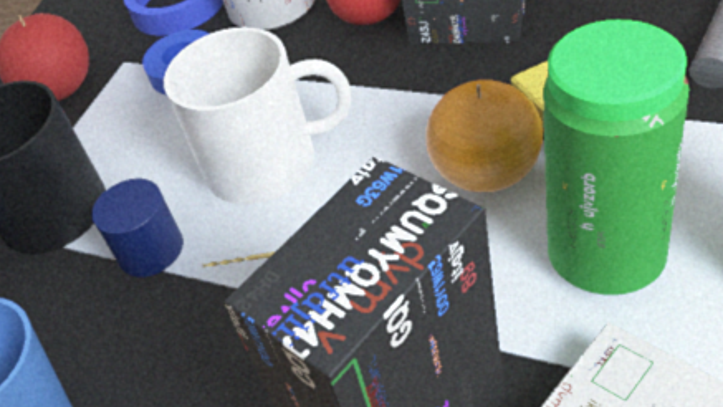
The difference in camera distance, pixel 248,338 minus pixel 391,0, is -33.4 centimeters.
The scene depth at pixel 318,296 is 35.2 centimeters.
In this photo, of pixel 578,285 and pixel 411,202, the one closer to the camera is pixel 411,202.
